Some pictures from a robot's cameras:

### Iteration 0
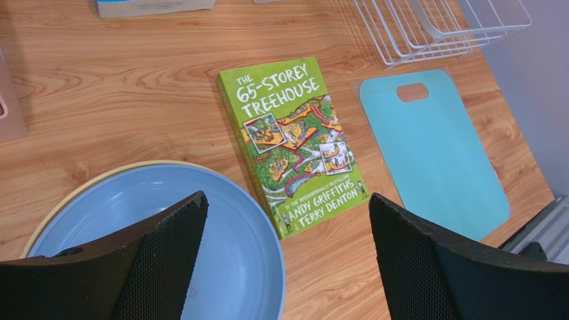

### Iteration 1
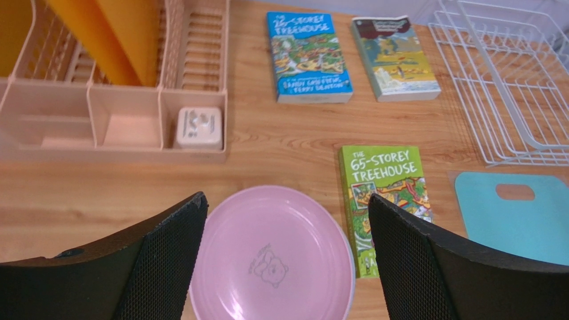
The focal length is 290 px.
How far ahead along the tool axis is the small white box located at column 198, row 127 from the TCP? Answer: 19.6 centimeters
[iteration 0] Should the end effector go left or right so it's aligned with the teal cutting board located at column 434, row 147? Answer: Right
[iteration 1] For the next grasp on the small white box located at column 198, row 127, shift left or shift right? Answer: Left
